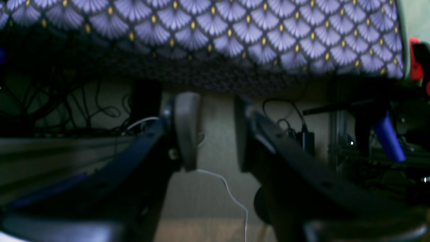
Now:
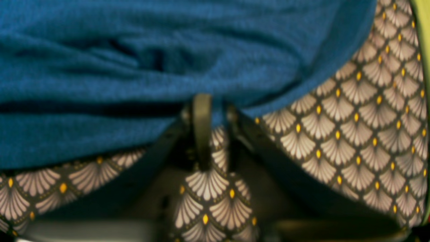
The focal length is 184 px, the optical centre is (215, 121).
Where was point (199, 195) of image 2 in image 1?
[225, 16]
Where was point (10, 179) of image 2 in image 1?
out of view
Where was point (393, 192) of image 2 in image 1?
[367, 40]
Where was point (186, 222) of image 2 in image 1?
[217, 32]
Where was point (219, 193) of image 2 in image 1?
[239, 17]
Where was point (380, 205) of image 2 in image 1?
[357, 46]
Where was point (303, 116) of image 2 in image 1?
out of view
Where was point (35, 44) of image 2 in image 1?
out of view
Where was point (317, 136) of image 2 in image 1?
out of view
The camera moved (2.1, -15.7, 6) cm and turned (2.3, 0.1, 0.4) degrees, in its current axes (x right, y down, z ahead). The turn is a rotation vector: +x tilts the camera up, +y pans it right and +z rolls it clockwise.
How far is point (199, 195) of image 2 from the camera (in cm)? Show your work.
Match in image 1: (225, 16)
Lens distortion: small
Corrected for the turn = (225, 16) rotated by (-2.3, -0.1, -0.4) degrees = (224, 26)
Shift in y = 26 - 195 = -169 px
Pixels from centre = 26 - 121 = -95 px
Depth = (focal length × move down - pixels from centre × move ahead) / shift = (184 × (-15.7) - (-95) × 6) / (-169) = (-2888.8 - (-570)) / (-169) = -2318.8 / (-169) = 13.7 cm
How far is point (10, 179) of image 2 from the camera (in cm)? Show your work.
Match in image 1: out of view, so can't triangulate
Depth by eye ≈ 11.8 cm
